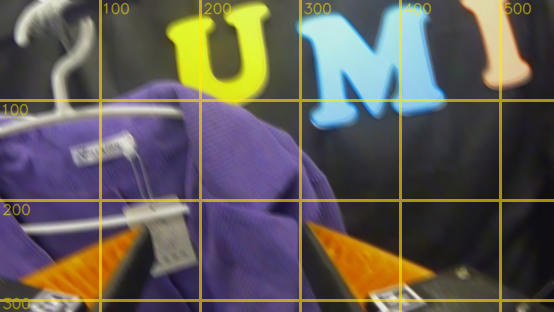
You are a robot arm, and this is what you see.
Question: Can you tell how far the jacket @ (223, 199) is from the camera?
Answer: 219 millimeters

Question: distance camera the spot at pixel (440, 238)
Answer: 809 millimeters

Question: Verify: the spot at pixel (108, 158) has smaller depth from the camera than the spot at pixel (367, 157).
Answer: Yep

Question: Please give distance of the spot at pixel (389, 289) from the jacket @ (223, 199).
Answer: 150 millimeters

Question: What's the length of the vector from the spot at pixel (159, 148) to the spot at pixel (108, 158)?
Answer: 44 millimeters

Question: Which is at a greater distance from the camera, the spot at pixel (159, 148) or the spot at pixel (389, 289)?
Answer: The spot at pixel (159, 148)

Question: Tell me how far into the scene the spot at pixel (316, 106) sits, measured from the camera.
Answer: 840 millimeters

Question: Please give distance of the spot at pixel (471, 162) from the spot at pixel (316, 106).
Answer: 513 millimeters

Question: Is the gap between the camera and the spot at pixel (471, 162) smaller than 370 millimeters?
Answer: Nope

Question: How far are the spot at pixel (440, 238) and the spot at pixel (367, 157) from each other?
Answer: 390 millimeters

